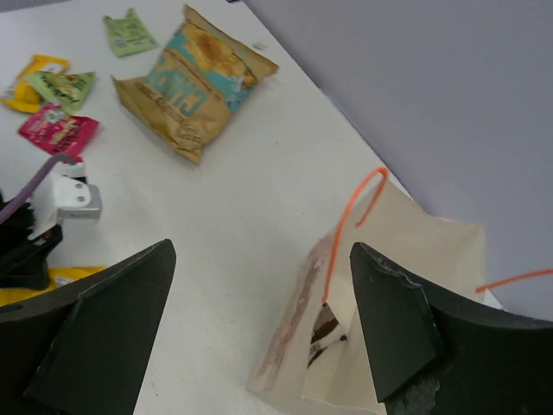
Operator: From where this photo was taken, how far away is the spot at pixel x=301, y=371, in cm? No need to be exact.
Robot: 25 cm
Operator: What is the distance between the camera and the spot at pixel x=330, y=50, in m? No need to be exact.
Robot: 0.68 m
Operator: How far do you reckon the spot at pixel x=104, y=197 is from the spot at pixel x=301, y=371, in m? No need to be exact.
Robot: 0.43 m
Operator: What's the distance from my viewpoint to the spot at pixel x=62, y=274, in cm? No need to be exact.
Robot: 45 cm
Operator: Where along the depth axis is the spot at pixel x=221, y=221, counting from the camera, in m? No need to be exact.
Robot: 0.56 m
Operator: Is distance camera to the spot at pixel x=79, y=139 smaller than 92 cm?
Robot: Yes
